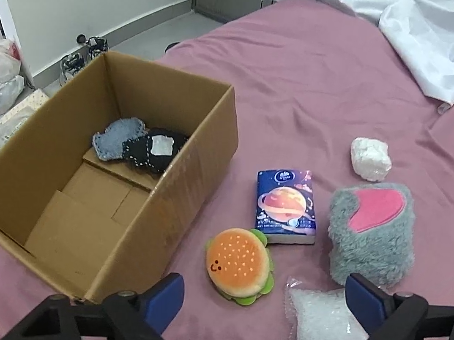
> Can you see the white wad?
yes
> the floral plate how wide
I don't see any floral plate in this image.
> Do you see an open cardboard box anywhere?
yes
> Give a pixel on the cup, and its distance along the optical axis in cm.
The camera can't see the cup from here.
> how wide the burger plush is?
The physical width of the burger plush comes out to 5.1 cm.
